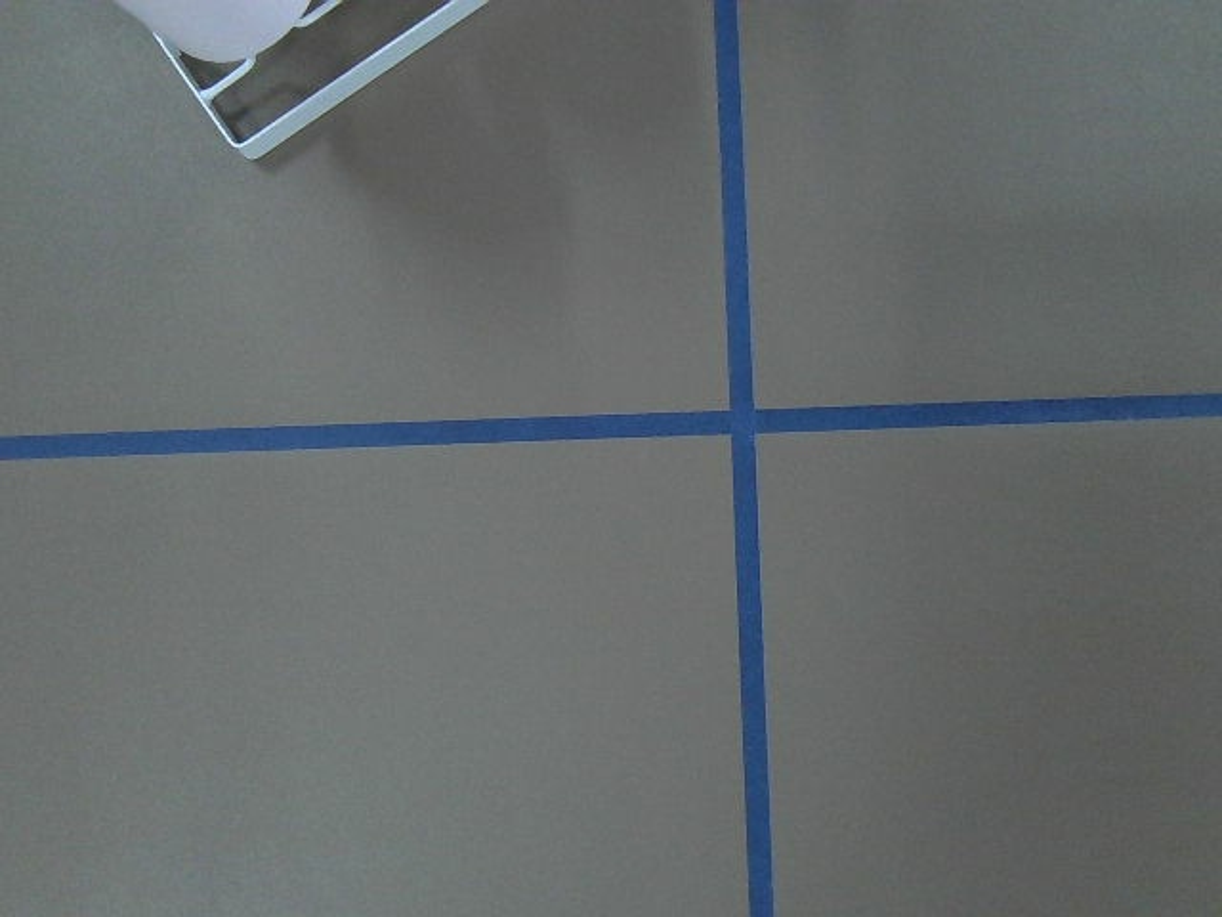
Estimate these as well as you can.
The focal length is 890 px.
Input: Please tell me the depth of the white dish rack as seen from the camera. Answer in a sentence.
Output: The scene depth at the white dish rack is 38.0 cm.
